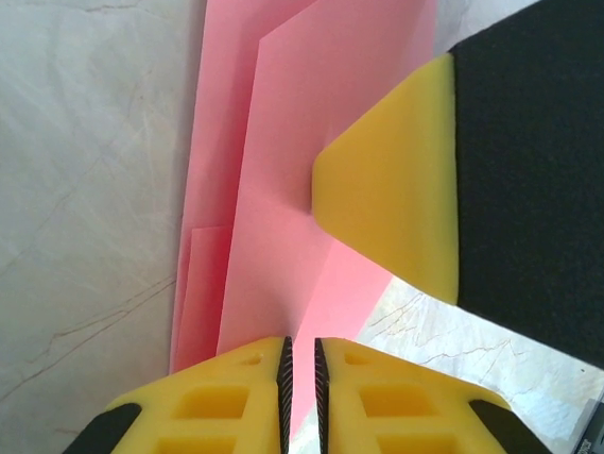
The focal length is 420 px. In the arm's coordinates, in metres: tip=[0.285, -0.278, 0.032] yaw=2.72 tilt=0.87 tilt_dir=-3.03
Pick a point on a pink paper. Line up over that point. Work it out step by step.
Pink paper: pixel (338, 57)
Spot straight below the gripper: (261, 340)
Offset right in the image ≈ 0.026 m
Offset up in the image ≈ 0.073 m
Image right, in the arm's axes = (cos(yaw), sin(yaw)) = (cos(2.72), sin(2.72)) = (-0.912, 0.409)
Image up, in the arm's axes = (-sin(yaw), cos(yaw)) = (-0.409, -0.912)
Move = offset right × image right + offset up × image up = 0.026 × (-0.912, 0.409) + 0.073 × (-0.409, -0.912) = (-0.054, -0.056) m
Target = tip + move = (0.285, -0.278) + (-0.054, -0.056) = (0.231, -0.334) m
Length of the move = √((-0.054)² + (-0.056)²) = 0.078 m
Lined up before the move (within 0.02 m)? 0.078 ≥ 0.02, so no
